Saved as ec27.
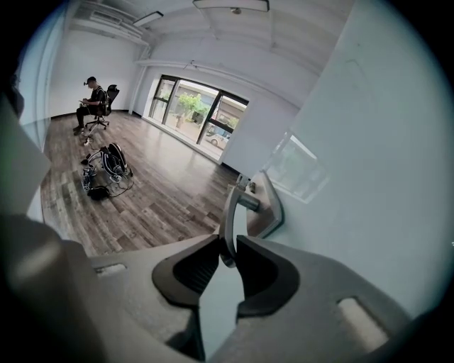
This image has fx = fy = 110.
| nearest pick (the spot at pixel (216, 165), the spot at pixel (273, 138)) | spot at pixel (273, 138) |
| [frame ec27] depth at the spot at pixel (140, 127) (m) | 2.5 |
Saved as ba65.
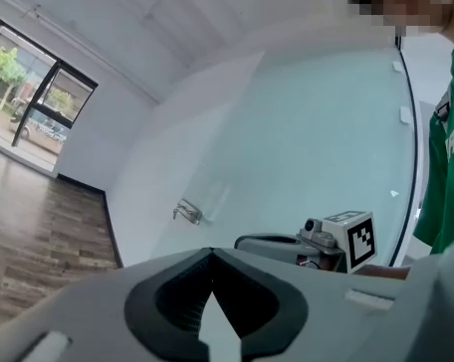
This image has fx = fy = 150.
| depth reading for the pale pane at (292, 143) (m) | 0.6 |
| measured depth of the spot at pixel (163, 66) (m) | 2.3 |
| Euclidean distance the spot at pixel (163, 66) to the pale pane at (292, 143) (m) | 3.1 |
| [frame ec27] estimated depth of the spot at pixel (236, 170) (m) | 2.9 |
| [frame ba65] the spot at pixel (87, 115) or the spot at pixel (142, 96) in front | spot at pixel (87, 115) |
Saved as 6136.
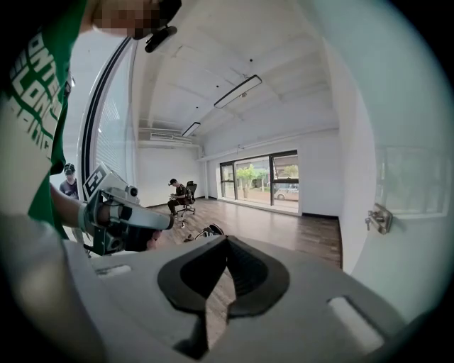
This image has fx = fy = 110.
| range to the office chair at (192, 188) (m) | 3.5 |
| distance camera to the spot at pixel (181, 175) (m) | 4.8 |
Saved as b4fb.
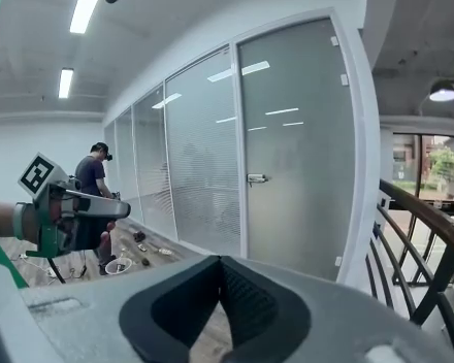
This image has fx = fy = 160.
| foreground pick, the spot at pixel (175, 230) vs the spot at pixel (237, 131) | spot at pixel (237, 131) |
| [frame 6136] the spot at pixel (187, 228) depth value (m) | 2.4 |
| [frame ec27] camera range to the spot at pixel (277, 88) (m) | 1.7 |
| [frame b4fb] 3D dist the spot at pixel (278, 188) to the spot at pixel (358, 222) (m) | 0.7 |
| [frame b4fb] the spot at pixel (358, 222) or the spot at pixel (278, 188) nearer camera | spot at pixel (358, 222) |
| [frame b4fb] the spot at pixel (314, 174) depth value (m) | 1.1 |
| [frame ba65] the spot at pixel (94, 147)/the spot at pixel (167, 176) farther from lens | spot at pixel (94, 147) |
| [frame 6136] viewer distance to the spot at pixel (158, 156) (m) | 4.1 |
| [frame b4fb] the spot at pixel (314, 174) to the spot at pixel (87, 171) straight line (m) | 2.2 |
